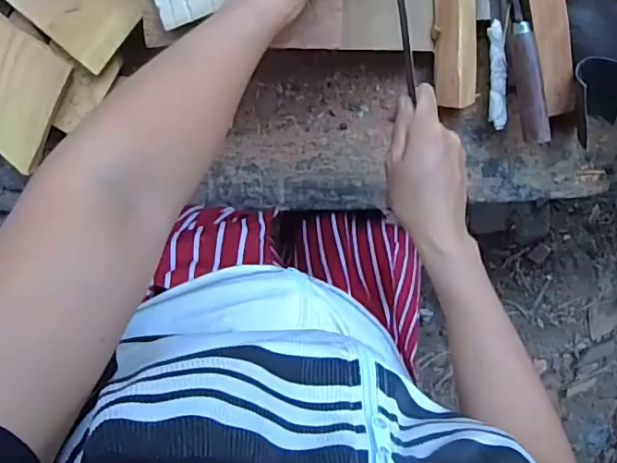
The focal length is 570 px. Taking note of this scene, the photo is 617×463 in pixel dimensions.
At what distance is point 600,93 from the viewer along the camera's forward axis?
59.0 centimetres

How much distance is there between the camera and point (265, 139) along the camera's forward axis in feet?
2.097

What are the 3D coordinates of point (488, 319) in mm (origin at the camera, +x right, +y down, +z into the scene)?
(134, 69, 411)

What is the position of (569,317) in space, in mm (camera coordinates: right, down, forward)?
(734, 265, 1488)

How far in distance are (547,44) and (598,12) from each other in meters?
0.083

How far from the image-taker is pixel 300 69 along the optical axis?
0.616 metres

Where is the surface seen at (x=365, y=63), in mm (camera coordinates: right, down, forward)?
(65, -189, 621)

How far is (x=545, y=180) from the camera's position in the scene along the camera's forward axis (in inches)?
26.86

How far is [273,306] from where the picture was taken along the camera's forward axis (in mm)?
402

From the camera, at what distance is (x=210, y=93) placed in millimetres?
302

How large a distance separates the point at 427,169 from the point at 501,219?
3.356 ft

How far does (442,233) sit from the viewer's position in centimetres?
43.2

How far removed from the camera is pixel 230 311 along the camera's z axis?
15.58 inches

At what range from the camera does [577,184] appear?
0.691m
